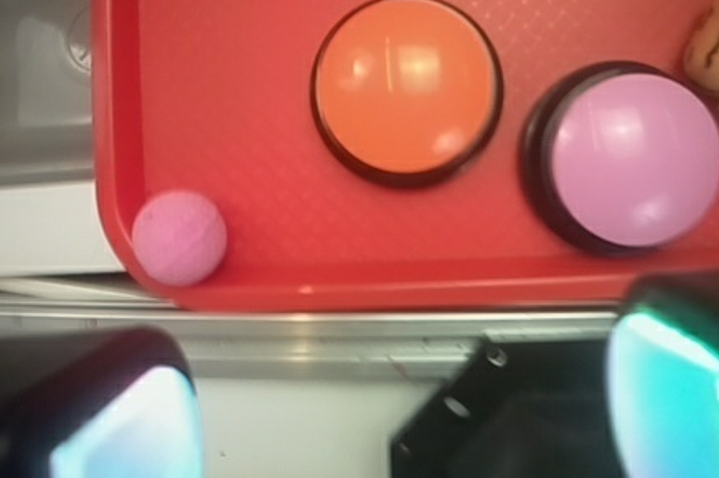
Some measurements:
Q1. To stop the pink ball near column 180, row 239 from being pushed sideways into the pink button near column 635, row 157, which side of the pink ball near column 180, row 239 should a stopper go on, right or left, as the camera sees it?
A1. right

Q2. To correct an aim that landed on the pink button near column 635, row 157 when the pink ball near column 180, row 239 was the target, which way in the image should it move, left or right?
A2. left

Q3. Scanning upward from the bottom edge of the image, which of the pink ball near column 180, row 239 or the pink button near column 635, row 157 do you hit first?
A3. the pink ball

